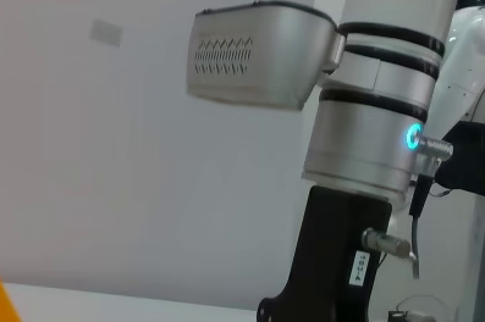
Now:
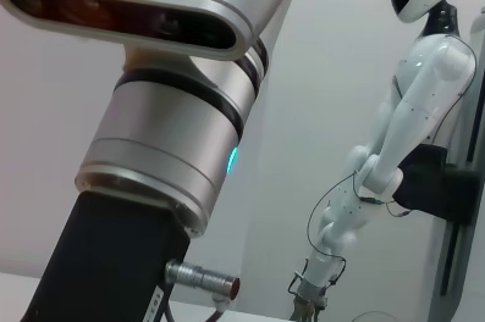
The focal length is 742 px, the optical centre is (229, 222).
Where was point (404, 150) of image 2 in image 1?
[444, 129]
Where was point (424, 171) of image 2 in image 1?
[464, 149]
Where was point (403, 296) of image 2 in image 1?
[447, 277]
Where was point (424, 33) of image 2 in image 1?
[457, 6]
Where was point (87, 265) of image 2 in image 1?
moved
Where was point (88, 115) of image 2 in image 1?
[123, 121]
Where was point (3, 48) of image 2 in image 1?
[33, 58]
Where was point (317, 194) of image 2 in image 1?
hidden
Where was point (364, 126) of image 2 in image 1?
hidden
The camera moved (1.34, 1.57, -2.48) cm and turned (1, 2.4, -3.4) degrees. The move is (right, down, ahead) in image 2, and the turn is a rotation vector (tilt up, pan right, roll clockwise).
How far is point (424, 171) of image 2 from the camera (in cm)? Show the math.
Match in image 1: (464, 149)
Lens distortion: small
With the camera's turn undone = (464, 149) rotated by (-1, -2.4, 3.4) degrees = (433, 176)
Disparity in x = 433 - 424 = 9 px, too small to triangulate
Estimated depth ≈ 197.7 cm
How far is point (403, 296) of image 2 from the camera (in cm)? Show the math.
Match in image 1: (447, 277)
Lens distortion: small
With the camera's turn undone = (447, 277) rotated by (-1, -2.4, 3.4) degrees = (410, 301)
Disparity in x = 410 - 403 = 7 px, too small to triangulate
Estimated depth ≈ 265.3 cm
